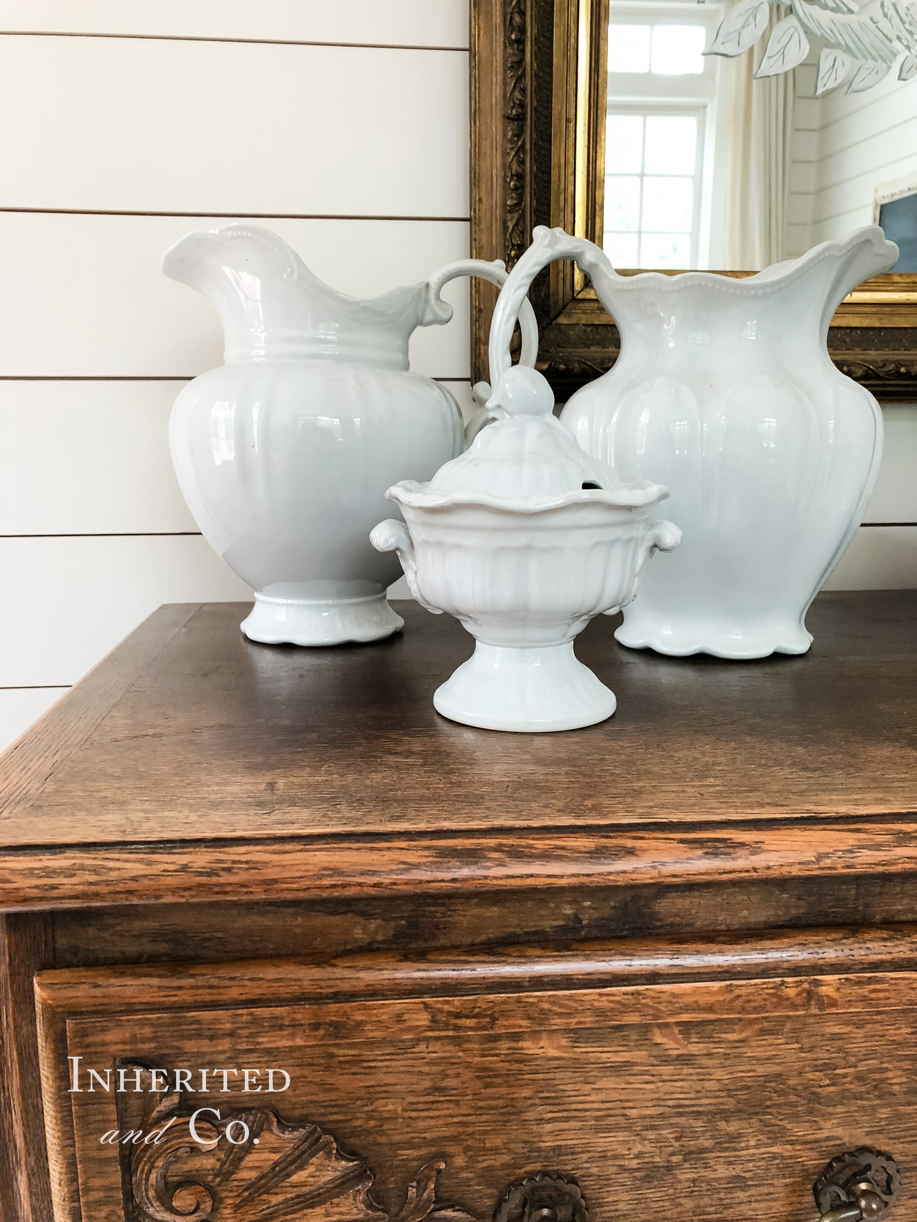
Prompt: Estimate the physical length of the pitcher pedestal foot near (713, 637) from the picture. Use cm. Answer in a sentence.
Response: A ruler laid along the pitcher pedestal foot near (713, 637) would read about 13.4 cm.

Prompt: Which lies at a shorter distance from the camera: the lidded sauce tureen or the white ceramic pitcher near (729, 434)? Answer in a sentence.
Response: Measured from the camera, the closer of the lidded sauce tureen and the white ceramic pitcher near (729, 434) is the lidded sauce tureen.

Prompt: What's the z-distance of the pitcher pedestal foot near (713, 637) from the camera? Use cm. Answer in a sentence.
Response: The camera sees the pitcher pedestal foot near (713, 637) at a depth of 73.6 cm.

